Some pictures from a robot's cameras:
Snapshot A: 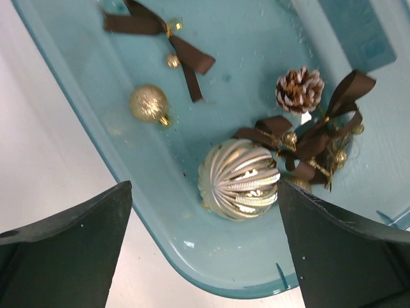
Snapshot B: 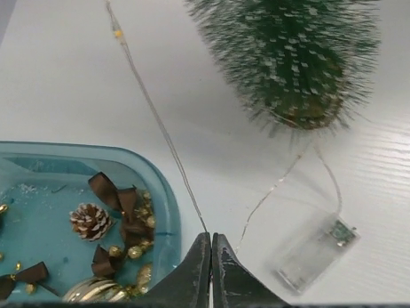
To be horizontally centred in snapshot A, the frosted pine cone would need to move left.
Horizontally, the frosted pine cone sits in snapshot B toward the left.
